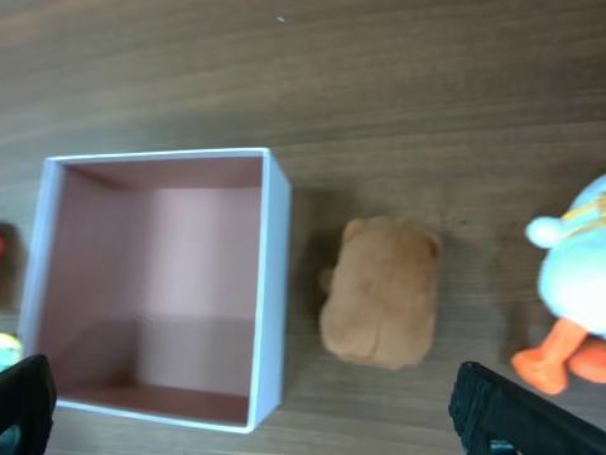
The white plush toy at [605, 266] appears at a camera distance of 25.1 centimetres.
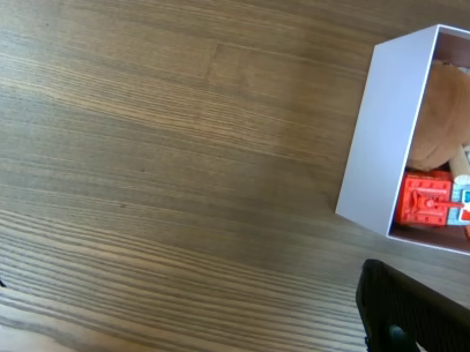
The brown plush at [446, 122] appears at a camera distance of 33.1 centimetres.
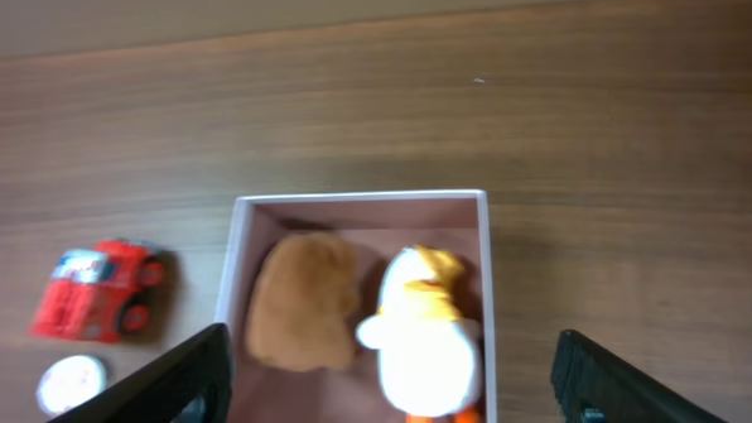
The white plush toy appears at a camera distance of 29.5 centimetres.
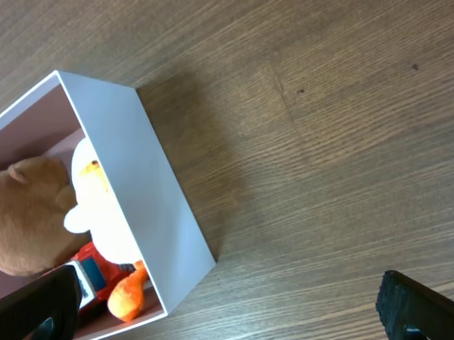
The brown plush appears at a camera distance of 27.8 centimetres.
